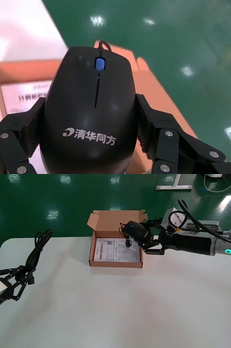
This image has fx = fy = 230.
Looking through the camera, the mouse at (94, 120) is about 12cm away.
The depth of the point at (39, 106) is 14cm.
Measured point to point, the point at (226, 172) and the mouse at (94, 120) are 6cm apart.
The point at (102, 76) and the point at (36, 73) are 30cm apart.
